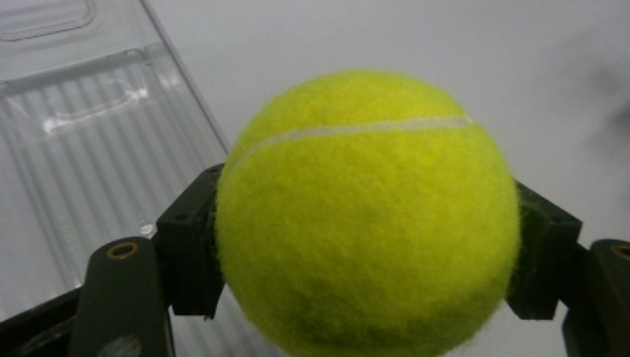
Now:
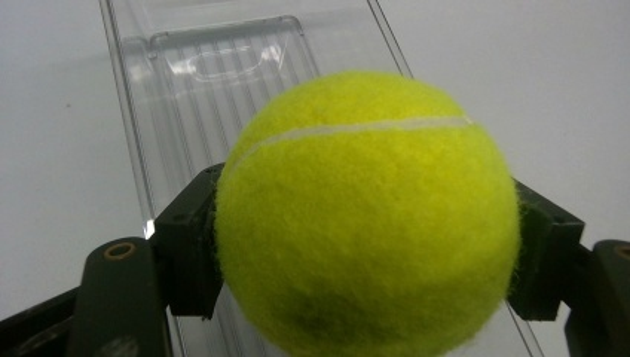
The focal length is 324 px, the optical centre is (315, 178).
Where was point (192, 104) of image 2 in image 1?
[43, 145]
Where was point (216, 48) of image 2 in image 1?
[62, 89]
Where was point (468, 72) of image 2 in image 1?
[308, 73]
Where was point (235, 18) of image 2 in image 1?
[80, 59]
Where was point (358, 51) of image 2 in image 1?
[204, 71]
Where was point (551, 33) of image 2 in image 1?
[380, 29]
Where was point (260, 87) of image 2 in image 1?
[111, 117]
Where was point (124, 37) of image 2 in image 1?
out of view
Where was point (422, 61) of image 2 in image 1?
[265, 71]
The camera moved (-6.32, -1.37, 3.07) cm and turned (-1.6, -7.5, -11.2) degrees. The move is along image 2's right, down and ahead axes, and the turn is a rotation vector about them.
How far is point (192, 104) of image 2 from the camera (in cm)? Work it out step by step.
Same point in image 1: (43, 145)
Lens distortion: small
Corrected for the turn = (43, 145) rotated by (1.6, 7.5, 11.2) degrees = (118, 95)
Parallax in x = 118 − 192 = -74 px
Pixels from centre = 118 − 315 = -197 px
Depth = (focal length × move right − pixels from centre × move ahead) / parallax = (324 × (-6.32) − (-197) × 3.07) / (-74) = (-2047.68 − (-604.79)) / (-74) = -1442.89 / (-74) = 19.5 cm
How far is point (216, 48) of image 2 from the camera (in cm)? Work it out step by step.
Same point in image 1: (62, 89)
Lens distortion: small
Corrected for the turn = (62, 89) rotated by (1.6, 7.5, 11.2) degrees = (143, 47)
Parallax in x = 143 − 216 = -73 px
Pixels from centre = 143 − 315 = -172 px
Depth = (focal length × move right − pixels from centre × move ahead) / parallax = (324 × (-6.32) − (-172) × 3.07) / (-73) = (-2047.68 − (-528.04)) / (-73) = -1519.64 / (-73) = 20.8 cm
